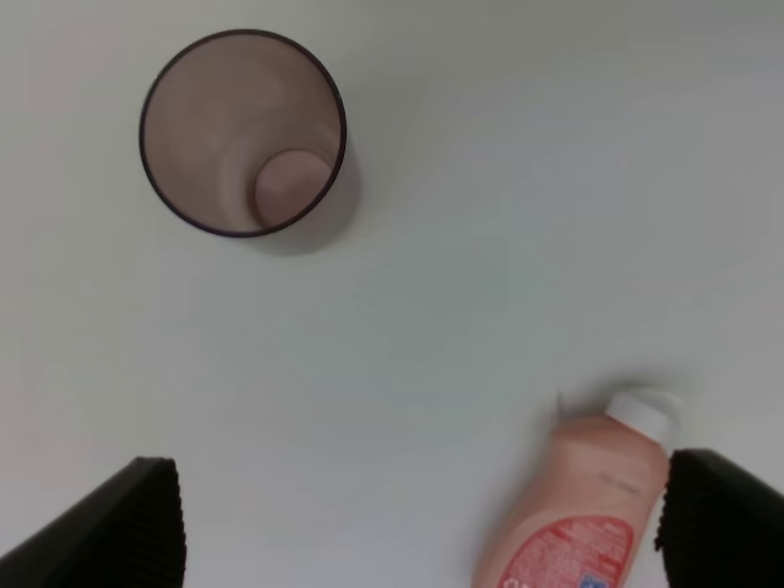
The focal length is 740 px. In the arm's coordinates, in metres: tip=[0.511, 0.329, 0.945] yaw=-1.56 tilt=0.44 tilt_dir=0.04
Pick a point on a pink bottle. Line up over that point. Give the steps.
Pink bottle: pixel (572, 535)
Where the gripper would land: (411, 380)
Gap right in the picture ≈ 0.064 m
Gap up in the picture ≈ -0.061 m
Picture right, in the arm's axes = (cos(yaw), sin(yaw)) = (cos(-1.56), sin(-1.56)) = (0.011, -1.000)
Picture up, in the arm's axes = (-sin(yaw), cos(yaw)) = (1.000, 0.011)
Move = gap right * picture right + gap up * picture up = 0.064 * (0.011, -1.000) + (-0.061) * (1.000, 0.011) = (-0.060, -0.065) m
Goal = tip + move = (0.511, 0.329) + (-0.060, -0.065) = (0.451, 0.264) m
Distance to move = sqrt((-0.060)^2 + (-0.065)^2) = 0.088 m
Already lined up (within 0.02 m)? 0.088 >= 0.02, so no
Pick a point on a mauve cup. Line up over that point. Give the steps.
Mauve cup: pixel (243, 128)
Where the gripper would land: (411, 380)
Gap right in the picture ≈ -0.070 m
Gap up in the picture ≈ 0.108 m
Picture right, in the arm's axes = (cos(yaw), sin(yaw)) = (cos(-1.56), sin(-1.56)) = (0.011, -1.000)
Picture up, in the arm's axes = (-sin(yaw), cos(yaw)) = (1.000, 0.011)
Move = gap right * picture right + gap up * picture up = -0.070 * (0.011, -1.000) + 0.108 * (1.000, 0.011) = (0.107, 0.071) m
Goal = tip + move = (0.511, 0.329) + (0.107, 0.071) = (0.618, 0.400) m
Distance to move = sqrt(0.107^2 + 0.071^2) = 0.128 m
Already lined up (within 0.02 m)? 0.128 >= 0.02, so no
